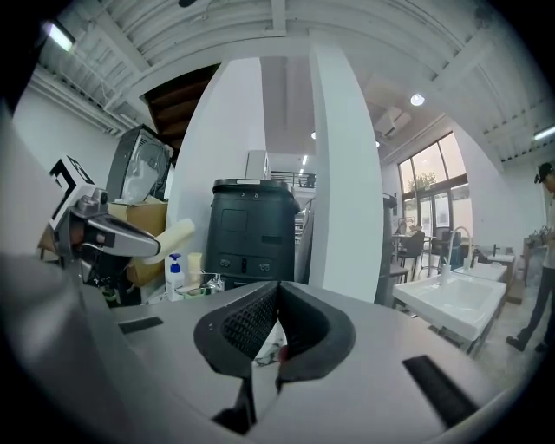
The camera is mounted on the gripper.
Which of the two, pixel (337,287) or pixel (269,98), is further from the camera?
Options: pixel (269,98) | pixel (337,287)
pixel (269,98)

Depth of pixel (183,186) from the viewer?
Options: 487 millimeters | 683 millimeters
683 millimeters

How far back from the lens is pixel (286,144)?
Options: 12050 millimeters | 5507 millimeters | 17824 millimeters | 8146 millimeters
5507 millimeters

